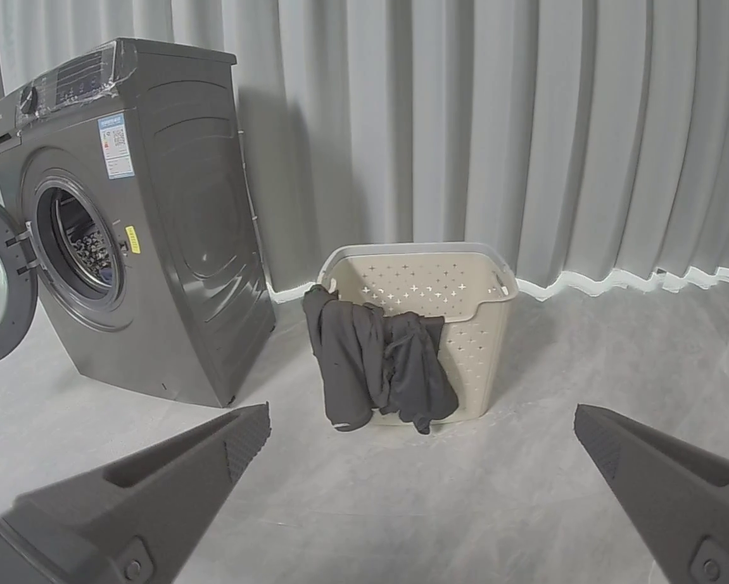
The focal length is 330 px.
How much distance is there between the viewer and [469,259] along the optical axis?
2.490 ft

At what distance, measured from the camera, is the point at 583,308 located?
3.361ft

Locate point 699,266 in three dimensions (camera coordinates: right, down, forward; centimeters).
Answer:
(147.2, -5.9, 100.3)

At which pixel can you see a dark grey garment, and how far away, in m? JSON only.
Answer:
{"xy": [371, 367], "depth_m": 0.578}

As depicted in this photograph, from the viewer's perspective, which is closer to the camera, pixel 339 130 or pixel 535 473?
pixel 535 473

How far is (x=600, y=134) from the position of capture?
2.736ft

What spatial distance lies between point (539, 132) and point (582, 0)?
44.4 centimetres

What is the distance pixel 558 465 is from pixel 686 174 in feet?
3.73

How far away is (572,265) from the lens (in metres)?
1.12

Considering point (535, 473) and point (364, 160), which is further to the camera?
point (364, 160)

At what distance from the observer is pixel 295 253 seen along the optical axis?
4.039 feet

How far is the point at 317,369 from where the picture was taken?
37.39 inches

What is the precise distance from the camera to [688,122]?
685mm

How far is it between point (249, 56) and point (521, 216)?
1.04 m

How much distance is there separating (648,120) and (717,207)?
540 mm

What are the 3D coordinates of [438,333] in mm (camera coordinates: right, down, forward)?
(129, 75, 573)

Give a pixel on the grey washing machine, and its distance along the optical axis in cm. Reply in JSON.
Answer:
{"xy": [173, 213], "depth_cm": 61.3}

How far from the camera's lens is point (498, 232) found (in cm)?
103.2

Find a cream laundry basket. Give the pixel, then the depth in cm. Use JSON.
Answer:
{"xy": [465, 290], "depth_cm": 80.2}
